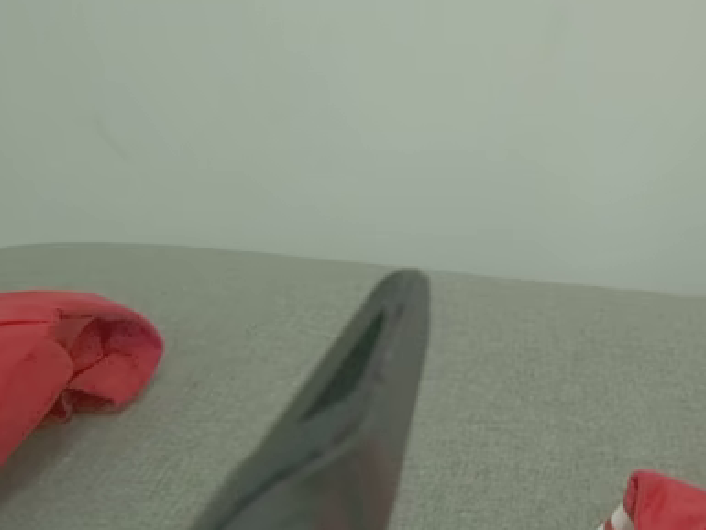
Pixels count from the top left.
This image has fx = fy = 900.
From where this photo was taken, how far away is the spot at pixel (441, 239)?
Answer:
about 70.9 cm
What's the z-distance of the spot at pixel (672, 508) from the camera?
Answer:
about 26.6 cm
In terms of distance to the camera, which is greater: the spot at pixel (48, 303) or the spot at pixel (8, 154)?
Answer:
the spot at pixel (8, 154)
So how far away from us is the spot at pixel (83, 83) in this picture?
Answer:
about 72.4 cm
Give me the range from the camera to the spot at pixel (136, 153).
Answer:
about 73.5 cm
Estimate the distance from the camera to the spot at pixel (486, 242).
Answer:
about 70.2 cm
